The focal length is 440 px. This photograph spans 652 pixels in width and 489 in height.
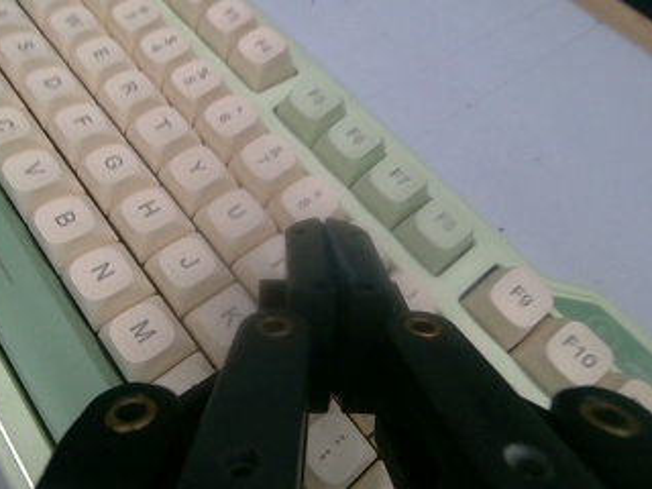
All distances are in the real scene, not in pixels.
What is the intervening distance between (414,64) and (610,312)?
0.497ft

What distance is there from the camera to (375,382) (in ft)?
0.27

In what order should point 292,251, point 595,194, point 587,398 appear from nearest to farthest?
point 587,398 → point 292,251 → point 595,194

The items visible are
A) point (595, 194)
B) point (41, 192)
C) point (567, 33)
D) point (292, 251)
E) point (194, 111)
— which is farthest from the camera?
point (567, 33)

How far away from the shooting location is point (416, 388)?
0.06 meters

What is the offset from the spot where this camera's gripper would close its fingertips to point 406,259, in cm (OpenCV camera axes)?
(2.4, -0.4, 1.7)

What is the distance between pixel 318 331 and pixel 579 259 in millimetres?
152

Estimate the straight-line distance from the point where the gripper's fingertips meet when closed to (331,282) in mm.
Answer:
30

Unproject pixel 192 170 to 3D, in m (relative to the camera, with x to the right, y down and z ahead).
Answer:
(-0.039, -0.022, 0.125)

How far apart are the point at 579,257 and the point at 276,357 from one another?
16.8 cm

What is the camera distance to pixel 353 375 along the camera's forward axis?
81 millimetres

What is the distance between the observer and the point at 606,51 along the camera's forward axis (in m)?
0.28

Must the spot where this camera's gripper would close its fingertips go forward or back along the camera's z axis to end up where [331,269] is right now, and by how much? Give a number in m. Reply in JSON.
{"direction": "back", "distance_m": 0.026}

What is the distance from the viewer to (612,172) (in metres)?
0.23

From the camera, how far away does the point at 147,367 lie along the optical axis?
0.10 m

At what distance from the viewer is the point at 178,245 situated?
11.3cm

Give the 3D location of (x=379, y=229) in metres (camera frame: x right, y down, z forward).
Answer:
(0.016, -0.004, 0.133)

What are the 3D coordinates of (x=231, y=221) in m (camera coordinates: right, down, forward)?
(-0.026, -0.006, 0.121)

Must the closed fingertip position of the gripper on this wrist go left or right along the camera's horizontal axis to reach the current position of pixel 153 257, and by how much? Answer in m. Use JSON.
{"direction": "left", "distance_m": 0.043}

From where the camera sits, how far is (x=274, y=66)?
15.0cm

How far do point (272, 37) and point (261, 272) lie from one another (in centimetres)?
8.7

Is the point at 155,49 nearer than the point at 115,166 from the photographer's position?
No

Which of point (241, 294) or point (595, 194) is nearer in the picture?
point (241, 294)

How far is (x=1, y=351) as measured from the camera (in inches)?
3.91

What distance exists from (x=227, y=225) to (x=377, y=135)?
2.18 inches

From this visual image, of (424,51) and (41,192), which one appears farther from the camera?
(424,51)
